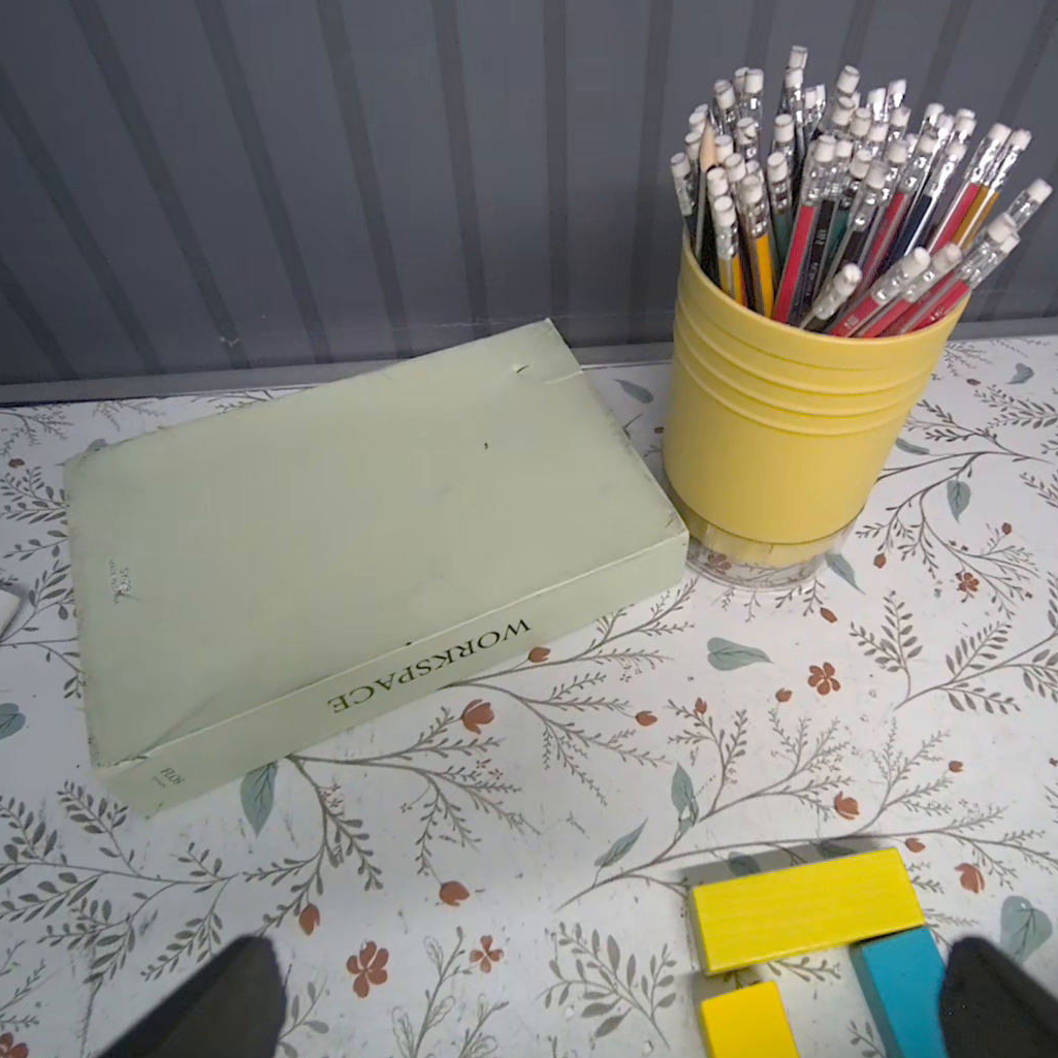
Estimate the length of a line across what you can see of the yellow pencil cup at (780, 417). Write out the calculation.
Real span ≈ 9.9 cm
Edge pixels: (669, 394), (895, 441)
Span in the image = √((895 − 669)² + (441 − 394)²) = 231 px
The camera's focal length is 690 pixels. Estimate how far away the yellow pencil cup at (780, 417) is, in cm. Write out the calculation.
Distance from the camera = focal length × real span ÷ span in the image = 690 × 9.9 ÷ 231 = 29.6 cm
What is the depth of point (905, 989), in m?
0.26
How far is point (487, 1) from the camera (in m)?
0.36
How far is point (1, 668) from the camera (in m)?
0.34
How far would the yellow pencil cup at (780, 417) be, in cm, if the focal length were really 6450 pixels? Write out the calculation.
Distance from the camera = focal length × real span ÷ span in the image = 6450 × 9.9 ÷ 231 = 276.4 cm
